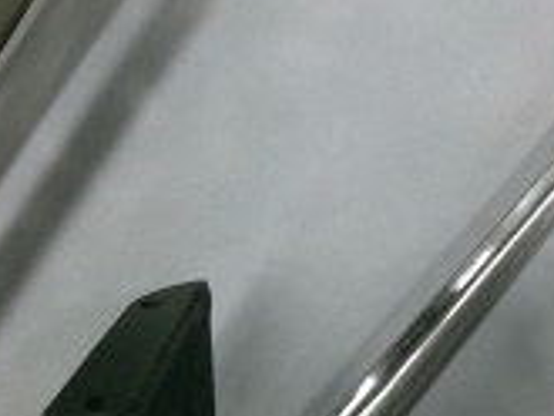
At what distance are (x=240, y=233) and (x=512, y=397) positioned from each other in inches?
1.96

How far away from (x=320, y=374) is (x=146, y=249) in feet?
0.112

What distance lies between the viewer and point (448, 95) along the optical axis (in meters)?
0.116

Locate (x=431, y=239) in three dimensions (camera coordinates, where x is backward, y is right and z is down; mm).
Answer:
(-113, 24, 5)

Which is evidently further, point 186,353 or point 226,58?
point 226,58

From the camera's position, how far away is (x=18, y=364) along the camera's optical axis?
0.389 feet

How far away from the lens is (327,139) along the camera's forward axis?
11.8 centimetres

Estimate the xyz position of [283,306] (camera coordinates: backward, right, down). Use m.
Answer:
(-0.115, 0.001, 0.016)

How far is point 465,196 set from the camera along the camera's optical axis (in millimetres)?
114

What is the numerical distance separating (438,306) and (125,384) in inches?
2.24

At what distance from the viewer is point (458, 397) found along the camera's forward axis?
0.357ft

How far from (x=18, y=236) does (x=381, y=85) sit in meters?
0.063

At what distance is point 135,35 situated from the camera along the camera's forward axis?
0.408 ft

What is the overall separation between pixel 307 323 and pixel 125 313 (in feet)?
0.117

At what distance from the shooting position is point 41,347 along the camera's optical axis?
11.9cm

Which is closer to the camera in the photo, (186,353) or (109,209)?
(186,353)

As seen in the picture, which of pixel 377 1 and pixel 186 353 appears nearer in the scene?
pixel 186 353

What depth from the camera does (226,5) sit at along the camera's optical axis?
12.3cm

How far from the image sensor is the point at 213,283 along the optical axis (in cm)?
11.7

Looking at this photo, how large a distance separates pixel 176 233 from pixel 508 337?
0.055m

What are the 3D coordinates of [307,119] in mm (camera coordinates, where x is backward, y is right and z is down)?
(-119, 5, -14)
